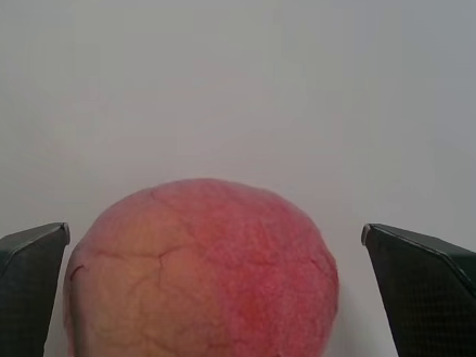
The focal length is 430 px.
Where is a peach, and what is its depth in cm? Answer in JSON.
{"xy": [201, 283], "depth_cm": 7.5}
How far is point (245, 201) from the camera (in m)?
0.085
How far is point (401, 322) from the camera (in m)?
0.085
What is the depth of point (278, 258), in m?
0.079
